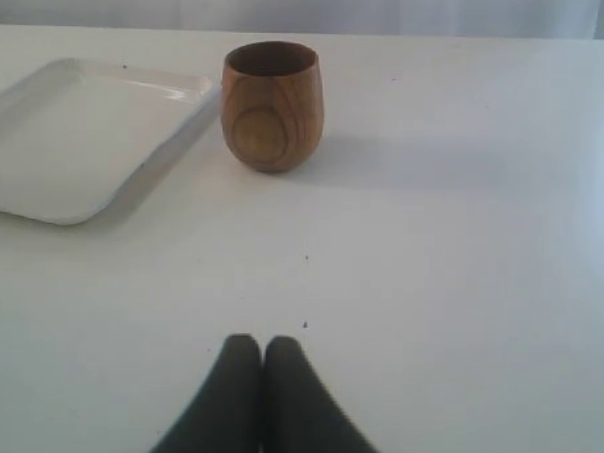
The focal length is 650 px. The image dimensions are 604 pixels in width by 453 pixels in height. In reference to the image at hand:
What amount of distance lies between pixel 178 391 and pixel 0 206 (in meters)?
0.213

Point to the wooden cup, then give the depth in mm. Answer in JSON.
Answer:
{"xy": [271, 106], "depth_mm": 443}

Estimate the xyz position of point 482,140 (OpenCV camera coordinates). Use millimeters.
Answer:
(141, -68, 523)

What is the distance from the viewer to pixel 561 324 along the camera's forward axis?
0.355m

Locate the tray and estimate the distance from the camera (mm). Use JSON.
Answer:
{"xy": [45, 138], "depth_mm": 527}

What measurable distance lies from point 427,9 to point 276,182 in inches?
15.14

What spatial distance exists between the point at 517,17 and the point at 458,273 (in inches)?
18.43

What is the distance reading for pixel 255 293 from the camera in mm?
373

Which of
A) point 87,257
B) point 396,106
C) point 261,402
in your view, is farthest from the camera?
point 396,106

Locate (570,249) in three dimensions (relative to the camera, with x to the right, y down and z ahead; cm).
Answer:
(16.1, 1.4, 40.8)

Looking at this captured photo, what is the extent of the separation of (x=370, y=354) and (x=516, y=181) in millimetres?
205

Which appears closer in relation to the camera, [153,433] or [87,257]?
[153,433]

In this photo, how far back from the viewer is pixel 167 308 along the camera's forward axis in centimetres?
36.2

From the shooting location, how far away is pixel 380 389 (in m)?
0.317

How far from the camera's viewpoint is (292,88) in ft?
1.450

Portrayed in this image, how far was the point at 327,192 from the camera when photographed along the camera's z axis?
46.1cm

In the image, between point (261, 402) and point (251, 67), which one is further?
point (251, 67)

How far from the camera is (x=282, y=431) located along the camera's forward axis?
0.087m

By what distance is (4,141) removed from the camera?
0.522 meters
